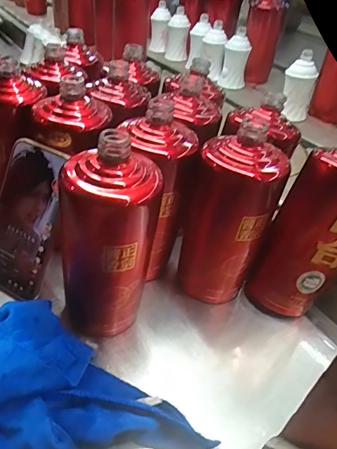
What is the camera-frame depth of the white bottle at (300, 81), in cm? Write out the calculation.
Edges: (309, 48), (288, 120)
True size across the line of sight ~ 13.2 cm
Size in pixels = sqrt((309 - 288)**2 + (120 - 48)**2) = 75 px
Focal length ~ 390 px
Depth = focal length * true size / size in pixels = 390 * 13.2 / 75 = 68.6 cm
